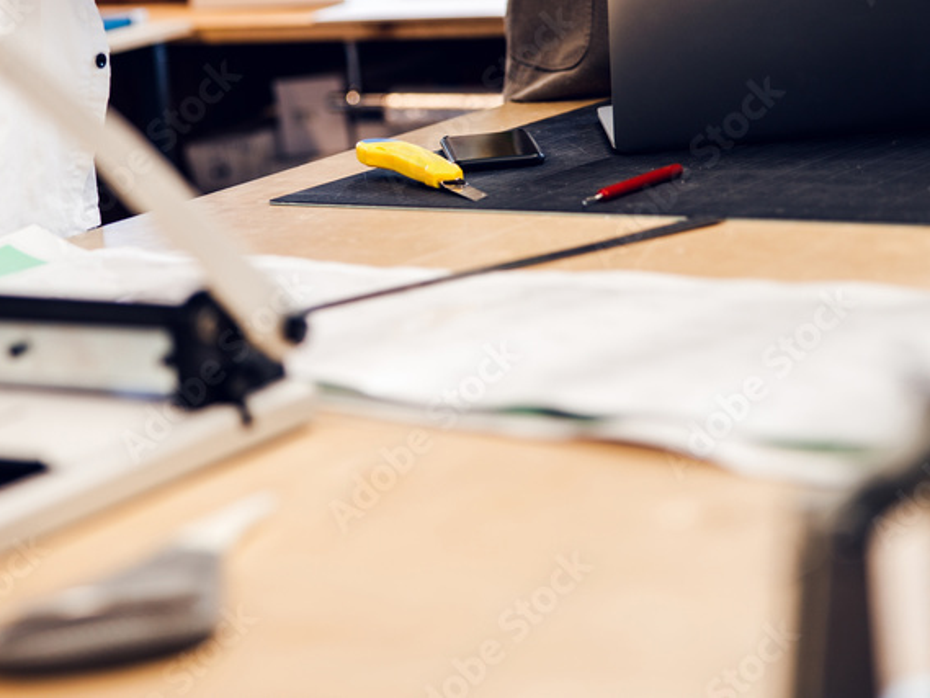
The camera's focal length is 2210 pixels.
**distance the silver laptop seen at column 801, row 28 and the black smartphone seen at column 492, row 149
[feet] Digits only.**
0.9

**Could you estimate how far the black smartphone seen at column 492, row 149 is from the camera? [feet] Digits only.**
6.1

